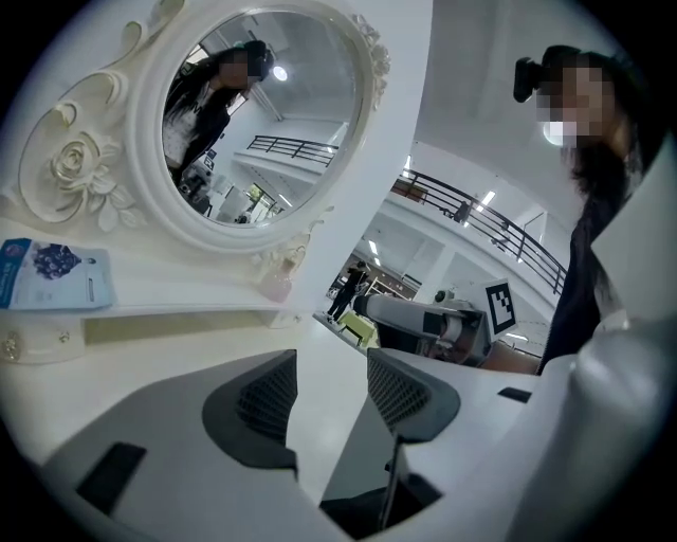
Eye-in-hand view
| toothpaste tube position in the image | Toothpaste tube not visible |
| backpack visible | N |
| straight-line distance the surface at (278, 323) to the surface at (446, 325) (metres) | 0.4 |
| bottle pixel | (278, 283) |
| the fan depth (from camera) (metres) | Fan not visible |
